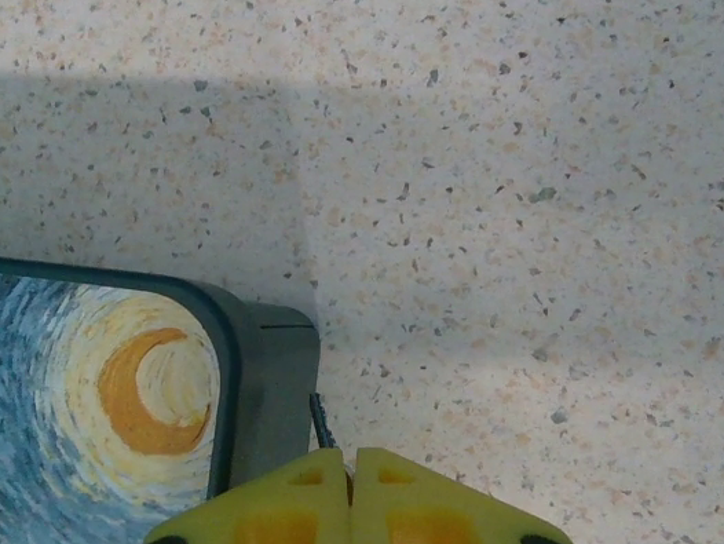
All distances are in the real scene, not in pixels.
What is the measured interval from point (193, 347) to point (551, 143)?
4.58 inches

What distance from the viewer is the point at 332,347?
155 mm

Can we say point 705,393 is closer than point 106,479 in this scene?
No

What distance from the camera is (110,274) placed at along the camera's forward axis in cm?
8.7

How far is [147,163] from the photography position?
16.7 centimetres

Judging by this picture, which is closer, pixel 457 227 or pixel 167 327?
pixel 167 327

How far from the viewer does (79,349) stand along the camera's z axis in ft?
0.281

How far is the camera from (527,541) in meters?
0.063

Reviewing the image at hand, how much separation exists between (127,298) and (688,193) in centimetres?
14.3

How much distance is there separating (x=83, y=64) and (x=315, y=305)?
11.2 centimetres

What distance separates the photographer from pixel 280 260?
0.160 m

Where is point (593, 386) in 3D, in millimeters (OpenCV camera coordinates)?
(62, 31, 146)

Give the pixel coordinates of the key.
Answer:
(321, 424)

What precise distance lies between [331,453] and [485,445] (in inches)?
2.93

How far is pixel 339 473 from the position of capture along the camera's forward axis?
8.0cm

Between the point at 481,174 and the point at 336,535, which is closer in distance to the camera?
the point at 336,535

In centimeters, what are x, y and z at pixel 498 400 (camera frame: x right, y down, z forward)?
(3.8, 3.5, 14.9)

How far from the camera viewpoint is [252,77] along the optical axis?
6.53 inches
